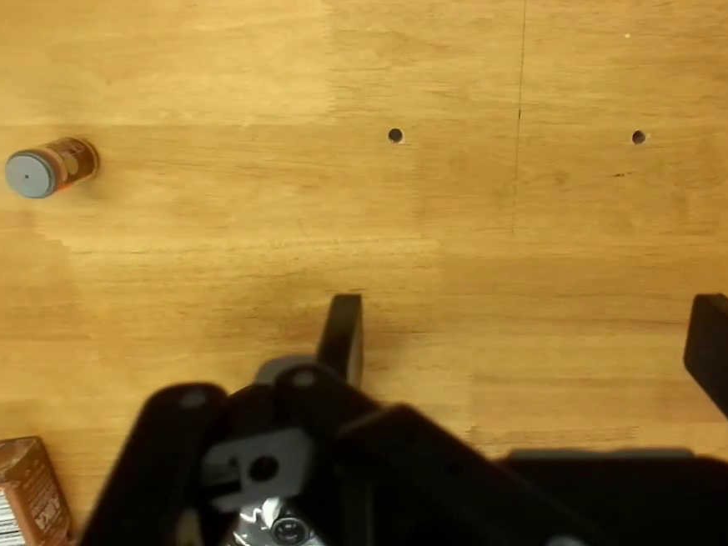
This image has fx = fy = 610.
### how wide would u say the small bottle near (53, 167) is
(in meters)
0.028 meters.

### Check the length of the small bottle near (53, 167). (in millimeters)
57 millimeters.

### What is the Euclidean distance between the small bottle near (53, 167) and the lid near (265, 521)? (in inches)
10.0 inches.

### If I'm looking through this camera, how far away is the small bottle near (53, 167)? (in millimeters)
349 millimeters.

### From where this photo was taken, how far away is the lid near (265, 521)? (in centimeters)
39.9 centimeters.

